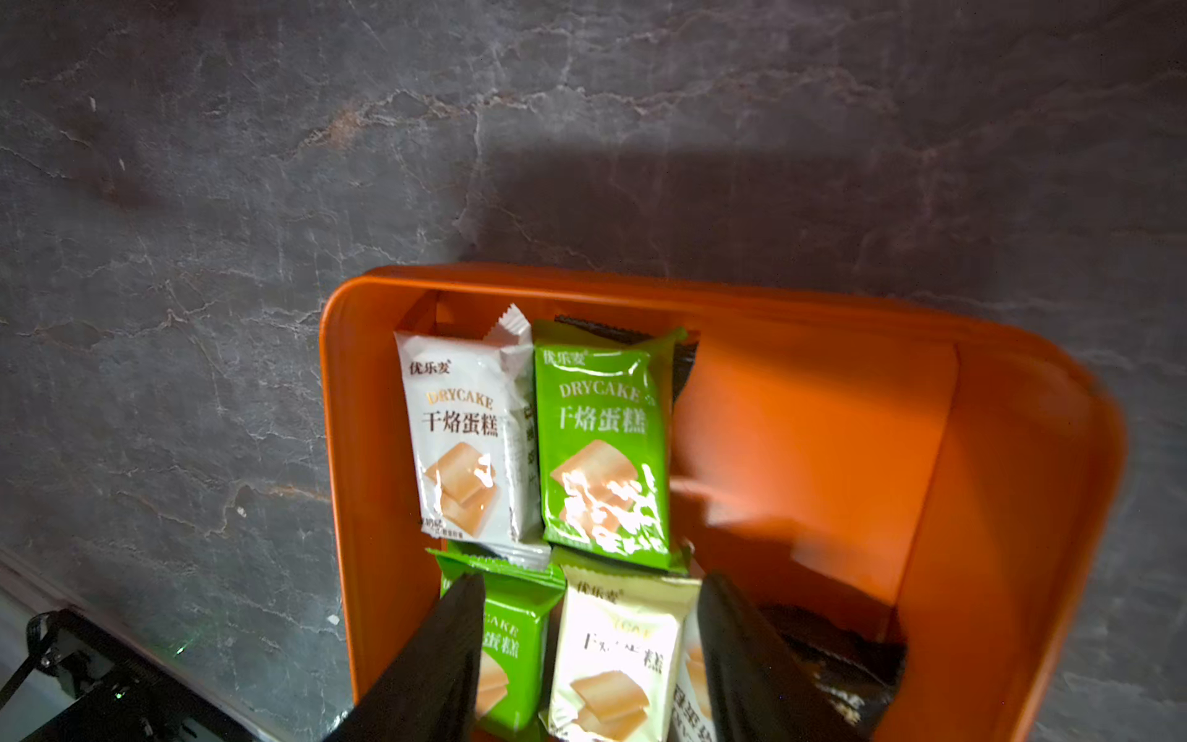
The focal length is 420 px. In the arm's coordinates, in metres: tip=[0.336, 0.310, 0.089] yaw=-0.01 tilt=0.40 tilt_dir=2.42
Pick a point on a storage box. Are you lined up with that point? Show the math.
Storage box: pixel (1001, 514)
Where the gripper would land: (631, 500)
Gap right in the picture ≈ 0.093 m
Gap up in the picture ≈ 0.015 m (measured in the arm's xy plane; from this camera angle, the point appears below the landing spot)
Picture right, in the arm's axes = (cos(yaw), sin(yaw)) = (cos(-0.01), sin(-0.01)) = (1.000, -0.010)
Picture up, in the arm's axes = (-sin(yaw), cos(yaw)) = (0.010, 1.000)
Move = gap right × picture right + gap up × picture up = 0.093 × (1.000, -0.010) + 0.015 × (0.010, 1.000) = (0.093, 0.014) m
Target = tip + move = (0.336, 0.310) + (0.093, 0.014) = (0.429, 0.324) m
Distance to move = √(0.093² + 0.014²) = 0.094 m
Lined up (within 0.02 m)? 0.094 ≥ 0.02, so no
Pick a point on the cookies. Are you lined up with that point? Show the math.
Cookies: pixel (604, 443)
Where the gripper would land: (631, 500)
Gap right in the picture ≈ -0.009 m
Gap up in the picture ≈ 0.017 m
Picture right, in the arm's axes = (cos(yaw), sin(yaw)) = (cos(-0.01), sin(-0.01)) = (1.000, -0.010)
Picture up, in the arm's axes = (-sin(yaw), cos(yaw)) = (0.010, 1.000)
Move = gap right × picture right + gap up × picture up = -0.009 × (1.000, -0.010) + 0.017 × (0.010, 1.000) = (-0.009, 0.017) m
Target = tip + move = (0.336, 0.310) + (-0.009, 0.017) = (0.327, 0.327) m
Distance to move = √((-0.009)² + 0.017²) = 0.019 m
Lined up (within 0.02 m)? 0.019 < 0.02, so yes
